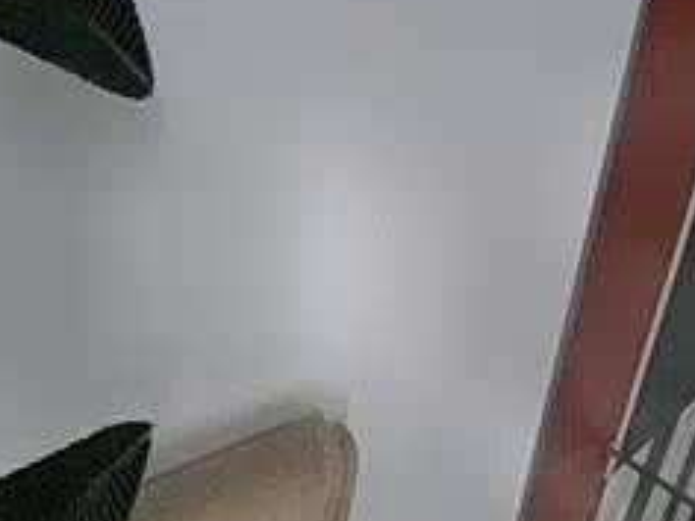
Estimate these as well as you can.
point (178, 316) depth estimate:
0.296 m
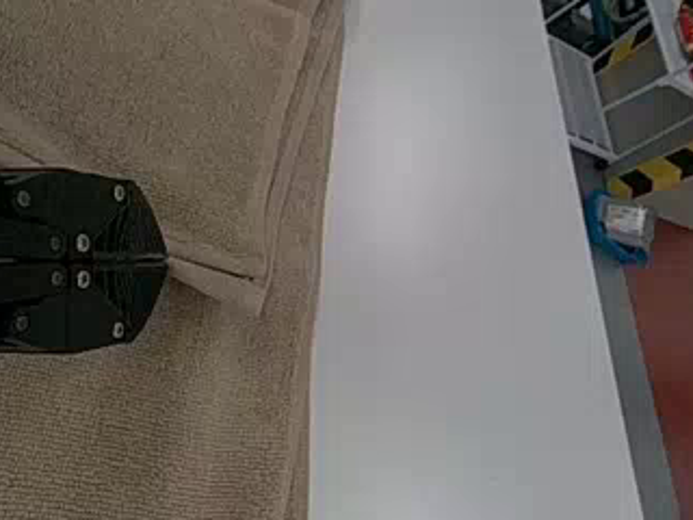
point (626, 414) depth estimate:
1.783 m
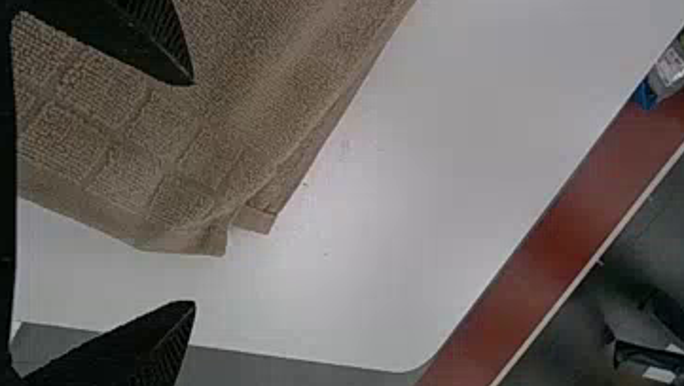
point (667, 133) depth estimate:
2.321 m
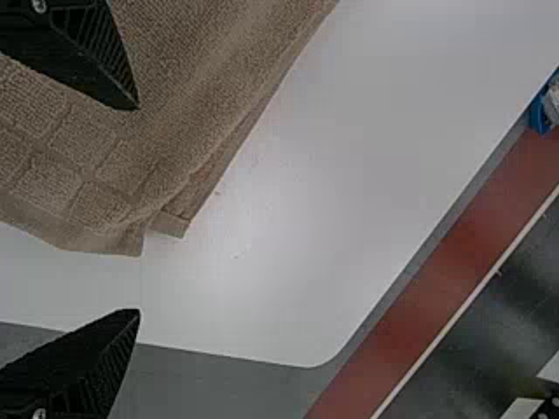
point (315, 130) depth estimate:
0.297 m
